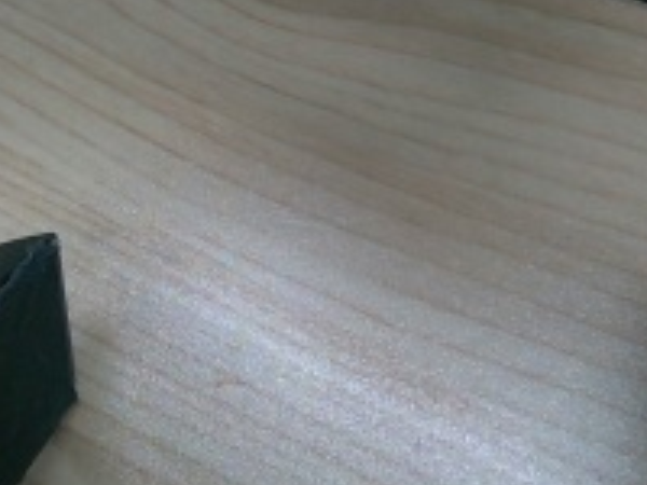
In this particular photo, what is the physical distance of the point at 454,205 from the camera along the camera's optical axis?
11.0 centimetres

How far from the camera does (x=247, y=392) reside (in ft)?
0.322

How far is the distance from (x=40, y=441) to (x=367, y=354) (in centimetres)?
4.3

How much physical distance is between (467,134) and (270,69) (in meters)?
0.036

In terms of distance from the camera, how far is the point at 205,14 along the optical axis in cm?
12.7

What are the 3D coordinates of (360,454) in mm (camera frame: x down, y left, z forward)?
(28, -5, 94)

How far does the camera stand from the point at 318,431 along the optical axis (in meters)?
0.096

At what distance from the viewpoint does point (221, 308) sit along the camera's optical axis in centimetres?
10.4

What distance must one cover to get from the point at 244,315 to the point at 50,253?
1.23 inches

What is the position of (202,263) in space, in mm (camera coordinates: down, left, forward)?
(3, 18, 107)

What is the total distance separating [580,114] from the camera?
0.116m

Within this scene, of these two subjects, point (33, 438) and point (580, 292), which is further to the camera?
point (580, 292)

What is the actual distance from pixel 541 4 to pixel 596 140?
30mm

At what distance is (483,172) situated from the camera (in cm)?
11.2

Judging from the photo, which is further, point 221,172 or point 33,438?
point 221,172

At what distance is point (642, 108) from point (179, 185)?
78 millimetres

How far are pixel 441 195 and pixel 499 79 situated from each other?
2.6cm

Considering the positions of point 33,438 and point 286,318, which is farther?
point 286,318

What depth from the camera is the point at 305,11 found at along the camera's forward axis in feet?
0.417

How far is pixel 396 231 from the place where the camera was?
10.8 cm

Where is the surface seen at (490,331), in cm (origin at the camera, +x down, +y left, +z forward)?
(1.3, -2.4, 10.1)
